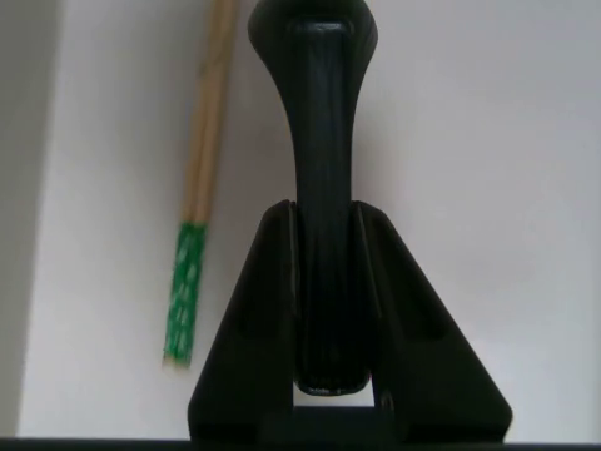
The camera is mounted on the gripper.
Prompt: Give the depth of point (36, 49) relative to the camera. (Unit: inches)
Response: It's about 7.9 in away.

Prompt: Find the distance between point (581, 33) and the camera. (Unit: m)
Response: It's roughly 0.215 m from the lens.

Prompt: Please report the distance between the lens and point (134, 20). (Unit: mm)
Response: Somewhere near 204 mm.

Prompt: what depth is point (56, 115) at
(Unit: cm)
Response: Maybe 20.5 cm.

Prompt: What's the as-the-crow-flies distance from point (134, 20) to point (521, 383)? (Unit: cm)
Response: roughly 27.6 cm

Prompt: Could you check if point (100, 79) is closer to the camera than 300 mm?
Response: Yes.

